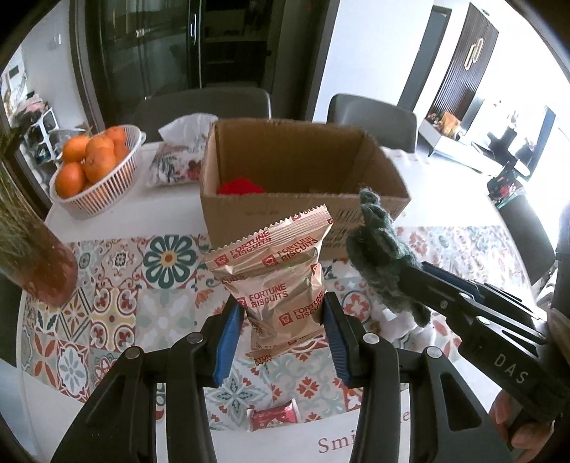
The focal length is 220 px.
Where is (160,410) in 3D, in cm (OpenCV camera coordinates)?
(-15.7, 21.7, 18.7)

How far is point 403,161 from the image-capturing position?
21.50 inches

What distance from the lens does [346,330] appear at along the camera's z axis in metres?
0.083

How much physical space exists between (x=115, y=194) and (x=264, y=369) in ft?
1.343

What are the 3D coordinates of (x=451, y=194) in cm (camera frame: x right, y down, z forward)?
(51.5, -14.5, 51.0)

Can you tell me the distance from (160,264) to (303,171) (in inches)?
10.83

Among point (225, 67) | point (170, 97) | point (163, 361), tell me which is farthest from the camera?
point (225, 67)

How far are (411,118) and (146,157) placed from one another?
82.9 centimetres

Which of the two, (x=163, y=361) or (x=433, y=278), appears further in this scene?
(x=433, y=278)

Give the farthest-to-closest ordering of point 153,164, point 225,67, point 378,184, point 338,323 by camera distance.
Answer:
point 225,67 > point 153,164 > point 378,184 > point 338,323

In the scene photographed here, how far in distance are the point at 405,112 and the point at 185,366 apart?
843 mm

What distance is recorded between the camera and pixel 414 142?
24.57 inches

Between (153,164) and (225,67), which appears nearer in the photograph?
(153,164)

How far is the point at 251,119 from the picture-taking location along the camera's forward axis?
26.2 centimetres

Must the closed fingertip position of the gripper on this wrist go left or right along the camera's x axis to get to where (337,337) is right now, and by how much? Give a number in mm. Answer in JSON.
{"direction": "right", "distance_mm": 23}

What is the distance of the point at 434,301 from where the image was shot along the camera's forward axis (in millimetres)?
100

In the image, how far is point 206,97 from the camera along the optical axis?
1.408 feet

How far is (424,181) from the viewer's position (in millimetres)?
513

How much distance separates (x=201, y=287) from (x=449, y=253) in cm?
49.4

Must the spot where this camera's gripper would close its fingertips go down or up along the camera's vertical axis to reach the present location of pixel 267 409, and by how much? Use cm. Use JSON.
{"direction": "down", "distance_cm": 17.2}

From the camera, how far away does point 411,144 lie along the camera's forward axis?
62.6 centimetres

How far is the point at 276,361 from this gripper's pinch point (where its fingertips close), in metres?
0.167

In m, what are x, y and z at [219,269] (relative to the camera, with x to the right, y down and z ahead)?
(-0.029, 0.013, 0.099)

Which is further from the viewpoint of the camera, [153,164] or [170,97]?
[170,97]

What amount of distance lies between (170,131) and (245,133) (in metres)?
0.169

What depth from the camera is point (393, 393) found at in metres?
0.047

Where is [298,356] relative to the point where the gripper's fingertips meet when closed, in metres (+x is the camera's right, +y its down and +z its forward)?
(0.021, 0.113, 0.126)
